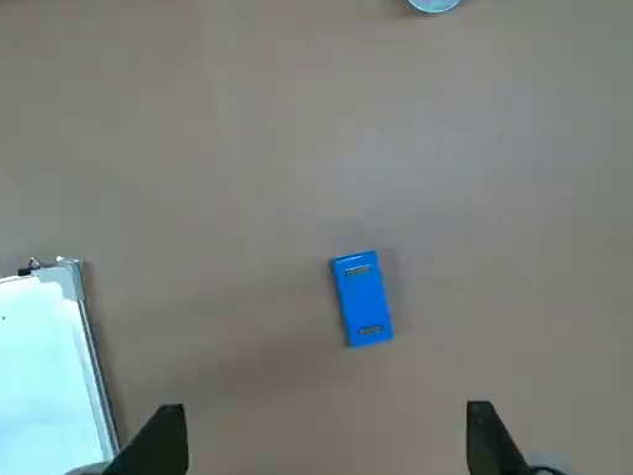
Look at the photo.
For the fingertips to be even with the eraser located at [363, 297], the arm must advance 39.6 centimetres.
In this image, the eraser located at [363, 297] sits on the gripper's right.
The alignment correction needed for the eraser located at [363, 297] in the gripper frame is 1.4 centimetres to the right and 6.0 centimetres down.
